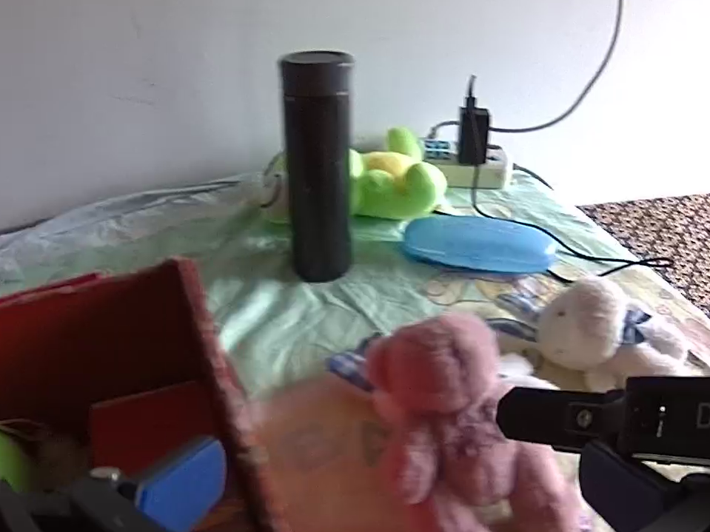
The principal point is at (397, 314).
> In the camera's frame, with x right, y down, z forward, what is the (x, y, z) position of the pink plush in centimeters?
[2.2, 8.1, 28.3]
